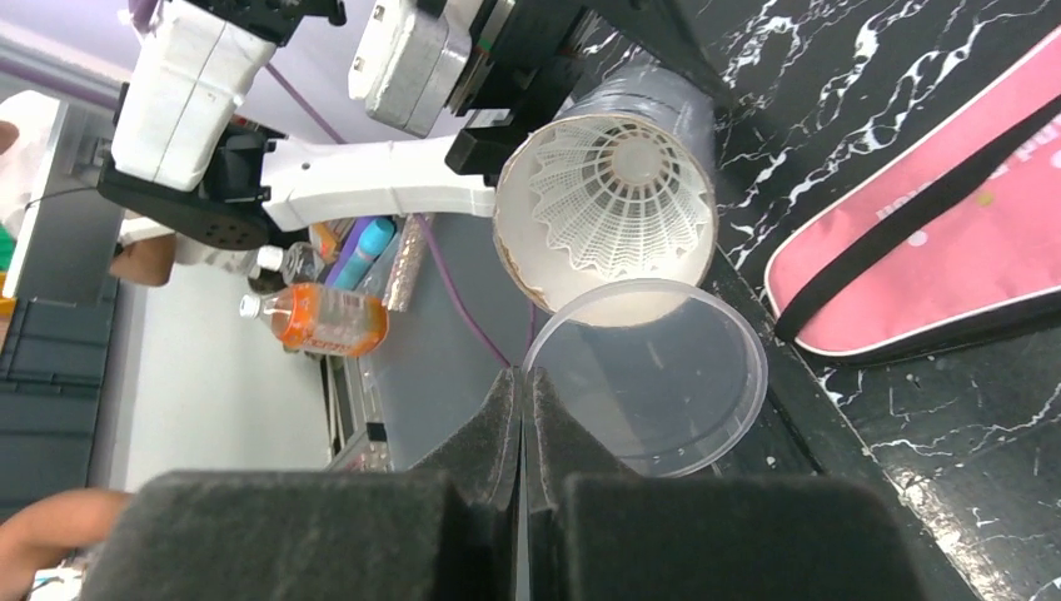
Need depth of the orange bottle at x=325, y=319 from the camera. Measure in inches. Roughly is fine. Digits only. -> 30
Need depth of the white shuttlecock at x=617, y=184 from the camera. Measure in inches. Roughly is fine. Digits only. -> 7
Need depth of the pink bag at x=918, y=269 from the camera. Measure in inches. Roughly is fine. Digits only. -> 13
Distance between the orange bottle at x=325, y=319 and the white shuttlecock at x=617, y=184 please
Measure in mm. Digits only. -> 671
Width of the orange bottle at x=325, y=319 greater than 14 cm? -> no
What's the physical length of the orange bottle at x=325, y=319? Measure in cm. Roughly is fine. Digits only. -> 21
